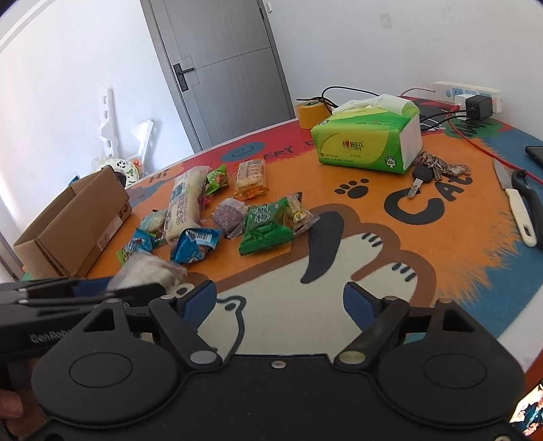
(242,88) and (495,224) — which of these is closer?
(495,224)

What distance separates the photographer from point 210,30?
1.450 m

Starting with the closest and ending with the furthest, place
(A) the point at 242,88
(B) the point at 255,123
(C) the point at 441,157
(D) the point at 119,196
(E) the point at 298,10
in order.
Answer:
(C) the point at 441,157
(D) the point at 119,196
(E) the point at 298,10
(A) the point at 242,88
(B) the point at 255,123

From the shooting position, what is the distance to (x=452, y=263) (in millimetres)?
174

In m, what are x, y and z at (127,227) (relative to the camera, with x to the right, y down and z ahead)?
(-0.262, 0.006, 0.386)

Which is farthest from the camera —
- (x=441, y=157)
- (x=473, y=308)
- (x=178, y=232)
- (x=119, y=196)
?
(x=119, y=196)

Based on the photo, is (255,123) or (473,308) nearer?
(473,308)

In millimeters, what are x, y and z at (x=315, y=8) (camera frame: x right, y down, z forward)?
(177, -1038, 887)

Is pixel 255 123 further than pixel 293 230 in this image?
Yes

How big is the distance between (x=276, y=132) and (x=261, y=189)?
0.955 feet

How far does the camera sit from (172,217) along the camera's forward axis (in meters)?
0.288

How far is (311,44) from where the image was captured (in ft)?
3.679

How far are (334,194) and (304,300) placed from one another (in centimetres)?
15.0

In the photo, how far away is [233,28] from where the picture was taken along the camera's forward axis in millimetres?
1488

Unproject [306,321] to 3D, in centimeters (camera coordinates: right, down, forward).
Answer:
(2.1, 7.1, 17.6)

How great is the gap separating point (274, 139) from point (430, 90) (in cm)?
45.7

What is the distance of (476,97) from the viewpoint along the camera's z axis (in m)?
0.352

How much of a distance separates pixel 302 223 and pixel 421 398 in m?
0.211

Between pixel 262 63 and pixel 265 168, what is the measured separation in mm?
1747

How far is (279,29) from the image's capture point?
1392 millimetres

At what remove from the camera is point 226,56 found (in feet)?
5.256

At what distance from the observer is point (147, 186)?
0.528m

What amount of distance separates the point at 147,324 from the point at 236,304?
0.425 ft
